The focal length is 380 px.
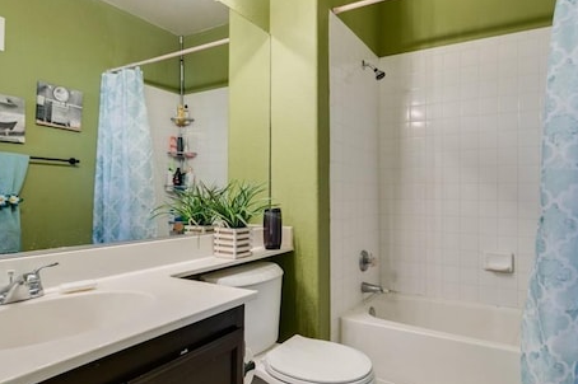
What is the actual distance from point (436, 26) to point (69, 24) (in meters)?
2.12

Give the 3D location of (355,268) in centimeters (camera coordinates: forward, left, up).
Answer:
(228, -41, -46)

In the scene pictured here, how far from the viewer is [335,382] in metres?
1.30

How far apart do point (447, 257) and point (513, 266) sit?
37 cm

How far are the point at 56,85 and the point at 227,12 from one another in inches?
36.6

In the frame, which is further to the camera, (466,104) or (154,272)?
(466,104)

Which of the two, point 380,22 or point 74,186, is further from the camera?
point 380,22

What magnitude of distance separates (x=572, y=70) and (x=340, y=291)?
1492mm

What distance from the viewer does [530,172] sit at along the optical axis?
2.15 metres

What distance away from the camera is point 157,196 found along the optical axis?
159 cm

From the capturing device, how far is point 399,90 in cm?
256

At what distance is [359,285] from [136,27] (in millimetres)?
1791

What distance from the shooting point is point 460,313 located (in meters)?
2.32

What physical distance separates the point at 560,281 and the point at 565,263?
0.25 feet

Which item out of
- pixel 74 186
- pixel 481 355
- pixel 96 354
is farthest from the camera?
pixel 481 355

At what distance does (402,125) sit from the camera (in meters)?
2.55

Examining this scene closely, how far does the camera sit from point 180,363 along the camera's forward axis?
3.02 feet

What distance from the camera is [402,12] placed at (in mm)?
2540

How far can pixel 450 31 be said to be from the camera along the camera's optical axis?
2382 mm

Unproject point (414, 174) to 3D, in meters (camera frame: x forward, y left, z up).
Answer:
(2.51, -0.84, 0.12)

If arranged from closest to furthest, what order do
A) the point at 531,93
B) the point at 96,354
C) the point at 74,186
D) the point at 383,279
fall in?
1. the point at 96,354
2. the point at 74,186
3. the point at 531,93
4. the point at 383,279

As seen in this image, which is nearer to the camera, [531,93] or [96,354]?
[96,354]

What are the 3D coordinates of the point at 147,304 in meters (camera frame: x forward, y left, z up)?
(1.06, 0.39, -0.31)
